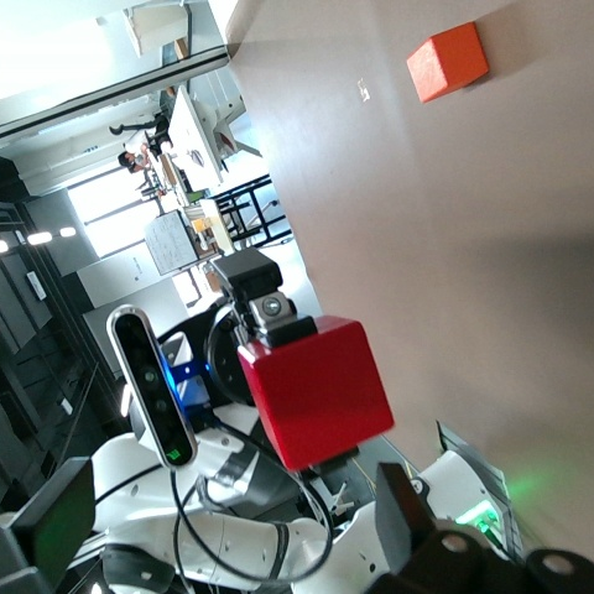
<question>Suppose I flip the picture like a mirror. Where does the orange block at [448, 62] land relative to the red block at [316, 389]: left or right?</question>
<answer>left</answer>
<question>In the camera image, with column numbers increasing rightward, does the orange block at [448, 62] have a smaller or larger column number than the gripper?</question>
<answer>larger</answer>
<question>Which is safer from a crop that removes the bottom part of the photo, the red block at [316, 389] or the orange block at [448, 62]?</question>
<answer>the orange block</answer>
